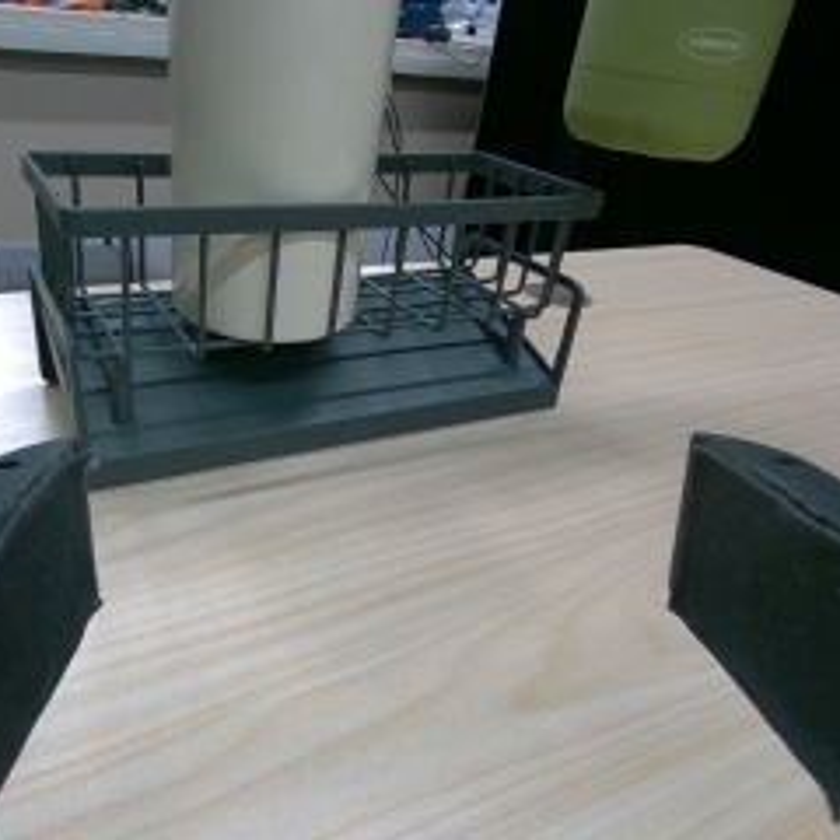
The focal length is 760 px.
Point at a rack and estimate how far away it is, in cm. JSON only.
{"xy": [194, 400], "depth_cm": 31.0}
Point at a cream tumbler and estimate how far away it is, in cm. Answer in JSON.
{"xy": [281, 61], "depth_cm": 24.6}
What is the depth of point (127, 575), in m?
0.245
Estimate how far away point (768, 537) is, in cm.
8.3
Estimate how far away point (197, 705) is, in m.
0.202
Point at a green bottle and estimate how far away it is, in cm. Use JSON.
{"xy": [673, 61], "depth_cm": 26.2}
